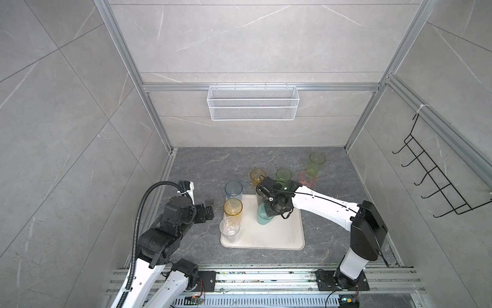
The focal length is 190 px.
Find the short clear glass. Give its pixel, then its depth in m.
(229, 230), 0.878 m
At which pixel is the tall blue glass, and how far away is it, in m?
(234, 187), 0.874 m
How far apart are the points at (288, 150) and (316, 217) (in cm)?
46.8
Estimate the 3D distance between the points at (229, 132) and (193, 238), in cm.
64.0
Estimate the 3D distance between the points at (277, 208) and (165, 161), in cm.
87.6
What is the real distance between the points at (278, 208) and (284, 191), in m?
0.124
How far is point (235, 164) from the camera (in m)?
1.150
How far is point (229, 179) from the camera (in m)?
1.075
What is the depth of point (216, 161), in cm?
116.8
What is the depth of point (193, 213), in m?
0.590
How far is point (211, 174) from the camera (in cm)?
110.0
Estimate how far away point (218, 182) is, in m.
1.064
